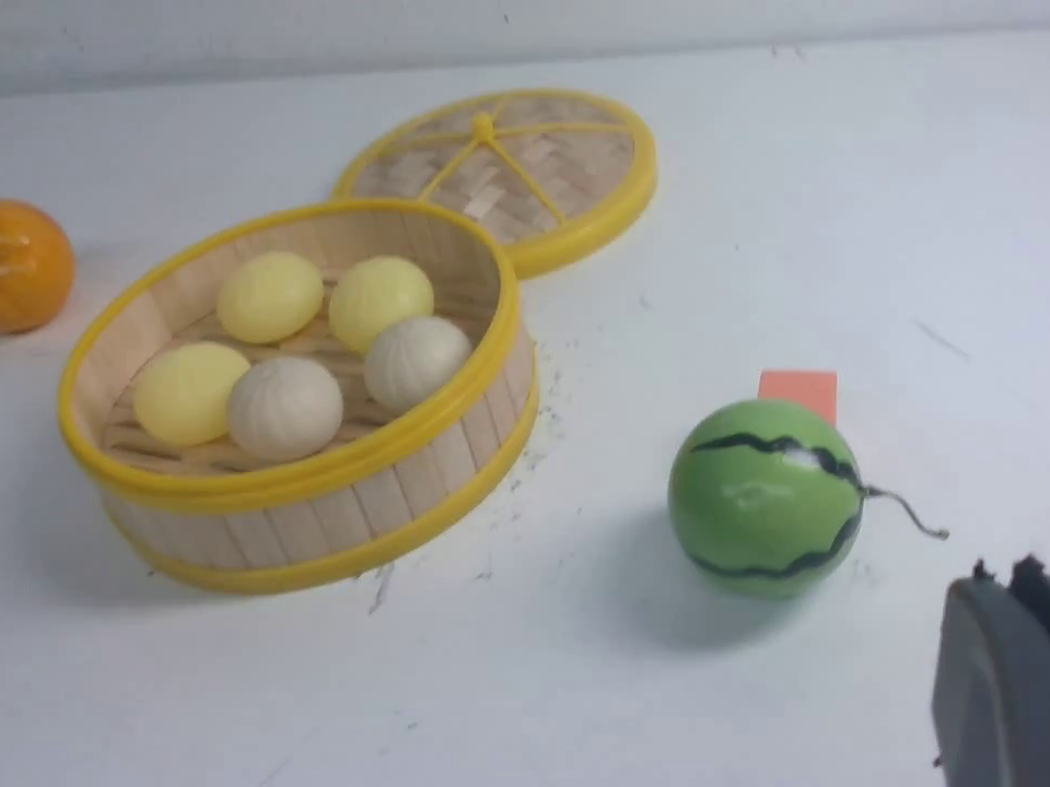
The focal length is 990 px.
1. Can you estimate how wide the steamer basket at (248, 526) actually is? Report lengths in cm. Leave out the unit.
20.0
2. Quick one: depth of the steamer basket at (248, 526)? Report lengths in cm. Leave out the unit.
42.3
